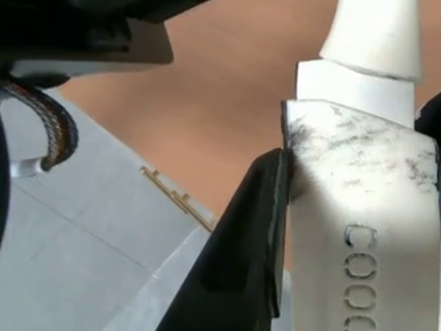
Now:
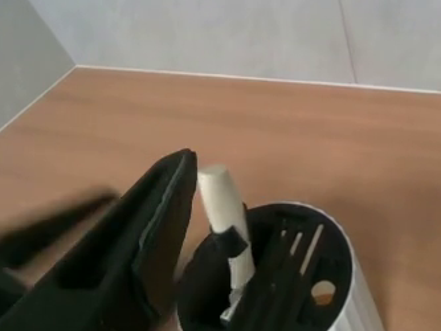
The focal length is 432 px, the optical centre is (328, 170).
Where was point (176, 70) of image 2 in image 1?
out of view
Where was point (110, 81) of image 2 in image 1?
out of view
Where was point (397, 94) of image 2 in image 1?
out of view
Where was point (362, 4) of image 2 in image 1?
out of view
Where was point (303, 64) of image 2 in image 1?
out of view
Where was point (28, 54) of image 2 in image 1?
out of view
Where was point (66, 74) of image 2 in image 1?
out of view
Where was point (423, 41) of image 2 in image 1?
out of view
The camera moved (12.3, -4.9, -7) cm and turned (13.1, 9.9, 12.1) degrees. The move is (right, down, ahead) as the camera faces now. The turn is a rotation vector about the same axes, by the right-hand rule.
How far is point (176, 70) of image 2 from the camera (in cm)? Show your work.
Match in image 1: out of view, so can't triangulate
Depth ~ 100.2 cm
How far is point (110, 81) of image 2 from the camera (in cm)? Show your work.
Match in image 1: out of view, so can't triangulate
Depth ~ 107.8 cm
